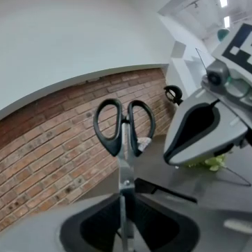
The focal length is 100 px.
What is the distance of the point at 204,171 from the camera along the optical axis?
35.7 centimetres

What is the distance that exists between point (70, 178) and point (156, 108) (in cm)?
102.4

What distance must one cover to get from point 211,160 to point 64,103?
0.84 metres

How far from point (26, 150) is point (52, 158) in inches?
6.46

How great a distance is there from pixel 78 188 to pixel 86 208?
27.05 inches

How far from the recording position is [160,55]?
112.7 cm

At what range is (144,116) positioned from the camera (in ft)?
3.29

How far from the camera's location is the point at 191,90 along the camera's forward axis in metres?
1.27

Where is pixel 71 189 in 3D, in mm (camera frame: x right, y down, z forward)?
(-356, 404, 552)

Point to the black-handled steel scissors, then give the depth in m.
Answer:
(123, 134), 0.116 m

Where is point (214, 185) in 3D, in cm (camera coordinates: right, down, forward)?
(32.2, 19.9, 27.0)

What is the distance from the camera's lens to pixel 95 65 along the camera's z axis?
0.65m

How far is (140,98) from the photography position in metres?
1.00

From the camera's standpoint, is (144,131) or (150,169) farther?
(144,131)

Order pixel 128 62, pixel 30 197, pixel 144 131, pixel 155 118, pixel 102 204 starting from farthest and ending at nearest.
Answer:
pixel 155 118 → pixel 144 131 → pixel 128 62 → pixel 30 197 → pixel 102 204

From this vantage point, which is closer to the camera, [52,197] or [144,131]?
[52,197]

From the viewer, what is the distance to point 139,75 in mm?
1049

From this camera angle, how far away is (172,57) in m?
1.16
